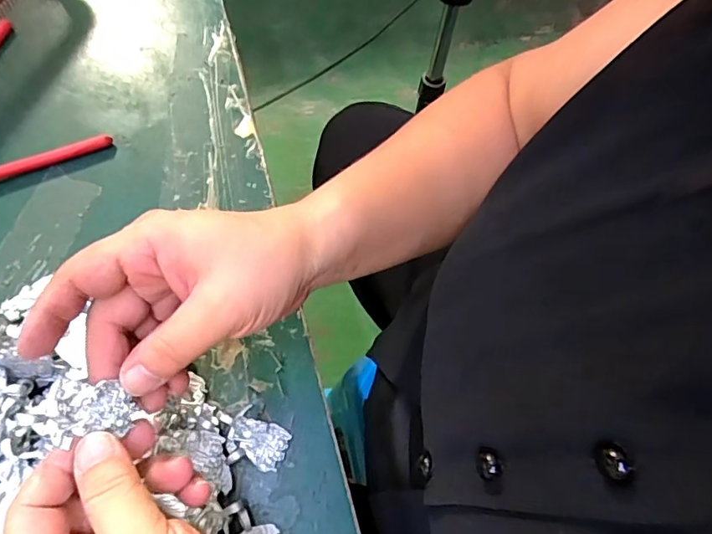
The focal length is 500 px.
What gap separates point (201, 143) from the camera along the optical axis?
365 mm

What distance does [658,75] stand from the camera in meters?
0.19

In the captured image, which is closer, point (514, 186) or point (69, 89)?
point (514, 186)

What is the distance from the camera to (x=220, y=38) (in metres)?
0.41

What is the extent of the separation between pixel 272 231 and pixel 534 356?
0.393 ft

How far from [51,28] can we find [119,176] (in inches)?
6.48

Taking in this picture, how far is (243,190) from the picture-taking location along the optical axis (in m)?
0.35

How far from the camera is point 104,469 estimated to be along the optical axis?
0.19m

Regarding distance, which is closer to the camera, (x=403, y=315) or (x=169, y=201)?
(x=169, y=201)

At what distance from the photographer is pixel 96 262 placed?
20.6 cm

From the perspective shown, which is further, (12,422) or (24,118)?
(24,118)

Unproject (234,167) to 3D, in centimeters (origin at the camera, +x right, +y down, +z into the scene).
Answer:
(-8.7, -7.1, 35.9)

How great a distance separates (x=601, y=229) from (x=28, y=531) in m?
0.23

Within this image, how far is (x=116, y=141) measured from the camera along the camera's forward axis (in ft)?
1.19

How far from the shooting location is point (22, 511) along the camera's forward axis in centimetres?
18.5

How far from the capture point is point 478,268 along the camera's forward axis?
0.22 meters

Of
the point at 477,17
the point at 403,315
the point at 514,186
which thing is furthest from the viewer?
the point at 477,17

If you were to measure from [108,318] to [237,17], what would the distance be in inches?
57.96

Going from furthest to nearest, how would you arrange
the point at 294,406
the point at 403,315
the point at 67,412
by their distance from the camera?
the point at 403,315
the point at 294,406
the point at 67,412

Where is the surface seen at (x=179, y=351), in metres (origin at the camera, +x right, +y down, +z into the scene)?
(-0.074, 0.036, 0.209)

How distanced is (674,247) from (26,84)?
1.434 ft

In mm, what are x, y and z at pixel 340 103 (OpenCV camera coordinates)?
(-44, -436, 1343)

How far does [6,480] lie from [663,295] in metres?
0.29
